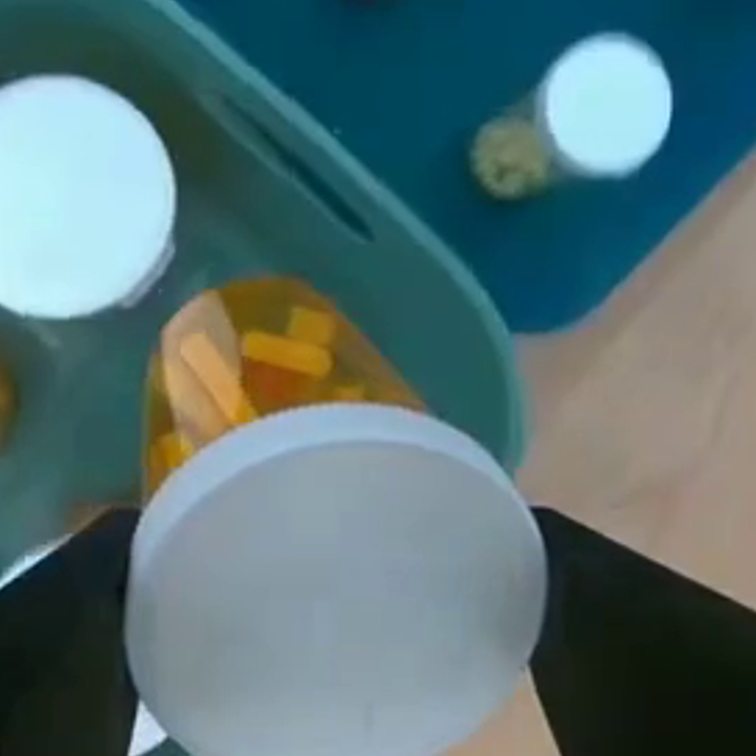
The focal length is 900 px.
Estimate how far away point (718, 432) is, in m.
0.248
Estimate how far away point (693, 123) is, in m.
0.202
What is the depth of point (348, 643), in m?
0.093
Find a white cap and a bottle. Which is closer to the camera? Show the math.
White cap: at (337, 554), depth: about 9.0 cm
Bottle: at (585, 129), depth: about 17.7 cm
Compare the depths: 9.0 < 17.7
Closer: white cap
